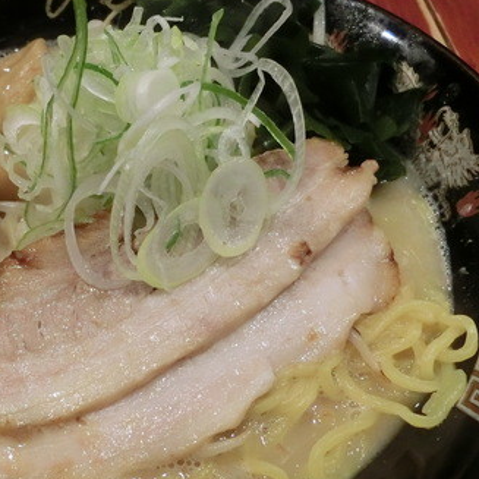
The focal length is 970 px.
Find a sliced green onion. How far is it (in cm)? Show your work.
Pixel: (235, 207)
Opposite edges: (223, 257), (245, 157)
Span in pixels = sqrt((245 - 223)**2 + (257 - 157)**2) = 102 px
True span ~ 2.2 cm
Distance = focal length * true span / span in pixels = 970 * 2.2 / 102 = 20.9 cm
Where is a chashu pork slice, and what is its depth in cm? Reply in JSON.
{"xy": [122, 328], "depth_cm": 20.4}
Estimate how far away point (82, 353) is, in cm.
20.2
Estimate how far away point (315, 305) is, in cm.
21.0
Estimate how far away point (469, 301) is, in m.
0.218
